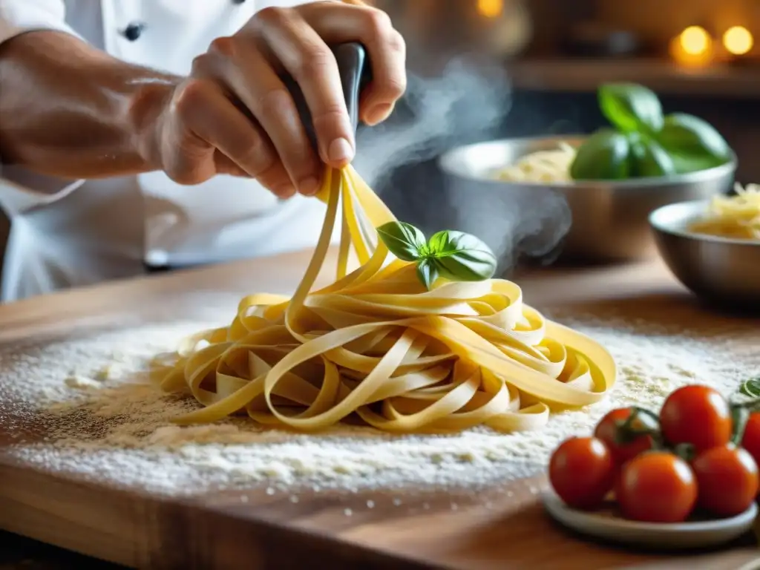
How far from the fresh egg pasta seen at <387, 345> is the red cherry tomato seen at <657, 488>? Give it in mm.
209
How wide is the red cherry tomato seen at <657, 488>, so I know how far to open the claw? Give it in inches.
1.3
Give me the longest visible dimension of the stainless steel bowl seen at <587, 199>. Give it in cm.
18.8
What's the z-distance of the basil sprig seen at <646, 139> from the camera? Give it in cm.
113.6
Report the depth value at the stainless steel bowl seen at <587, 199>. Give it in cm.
108.6
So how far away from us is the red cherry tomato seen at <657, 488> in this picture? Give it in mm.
673
